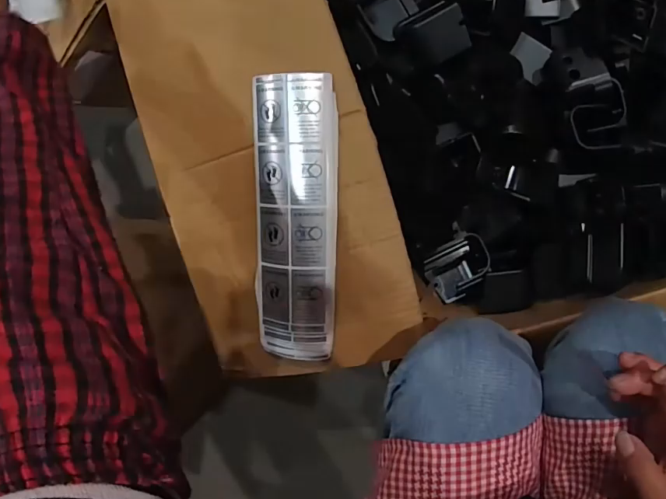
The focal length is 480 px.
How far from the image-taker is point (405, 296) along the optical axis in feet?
1.592

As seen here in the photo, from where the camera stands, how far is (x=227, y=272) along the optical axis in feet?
1.722

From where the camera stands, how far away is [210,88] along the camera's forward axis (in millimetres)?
475

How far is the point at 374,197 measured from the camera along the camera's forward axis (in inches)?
18.90

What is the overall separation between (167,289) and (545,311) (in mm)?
473

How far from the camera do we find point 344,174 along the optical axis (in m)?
0.481

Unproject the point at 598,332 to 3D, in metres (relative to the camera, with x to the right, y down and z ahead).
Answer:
(0.217, 0.068, 0.341)

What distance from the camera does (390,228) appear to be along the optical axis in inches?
19.05

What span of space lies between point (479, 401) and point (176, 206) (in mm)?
381

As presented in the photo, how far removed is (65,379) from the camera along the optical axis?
15.0cm

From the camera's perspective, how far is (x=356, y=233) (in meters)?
0.492

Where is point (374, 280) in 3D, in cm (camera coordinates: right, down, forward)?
(4.3, 3.1, 49.2)

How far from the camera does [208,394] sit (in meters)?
0.762

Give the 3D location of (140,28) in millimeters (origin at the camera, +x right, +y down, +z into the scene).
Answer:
(-216, -256, 475)

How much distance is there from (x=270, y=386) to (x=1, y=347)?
708mm

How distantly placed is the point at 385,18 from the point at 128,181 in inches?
21.14

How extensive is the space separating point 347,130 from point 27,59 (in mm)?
305

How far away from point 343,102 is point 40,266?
1.143 feet
